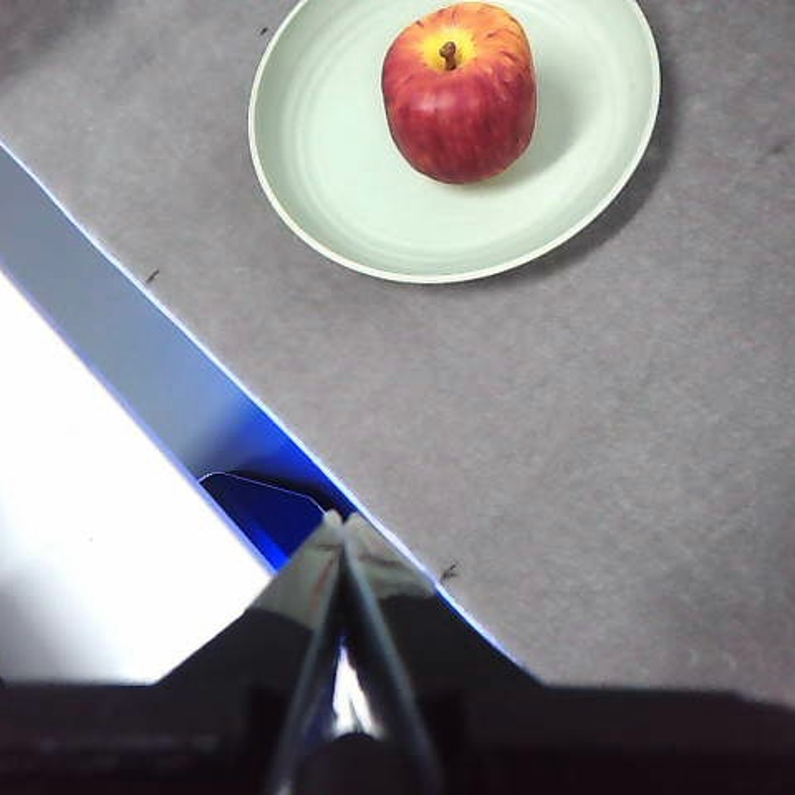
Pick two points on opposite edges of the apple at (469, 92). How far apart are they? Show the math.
True size ~ 6.5 cm
Edge pixels: (384, 106), (535, 82)
Apparent size = sqrt((535 - 384)**2 + (106 - 82)**2) = 153 px
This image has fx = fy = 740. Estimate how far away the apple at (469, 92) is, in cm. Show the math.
Distance = focal length * true size / apparent size = 740 * 6.5 / 153 = 31.4 cm
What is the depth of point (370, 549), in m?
0.119
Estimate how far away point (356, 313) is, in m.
0.373
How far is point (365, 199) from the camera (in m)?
0.388
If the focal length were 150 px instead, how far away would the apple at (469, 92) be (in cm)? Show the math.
Distance = focal length * true size / apparent size = 150 * 6.5 / 153 = 6.4 cm
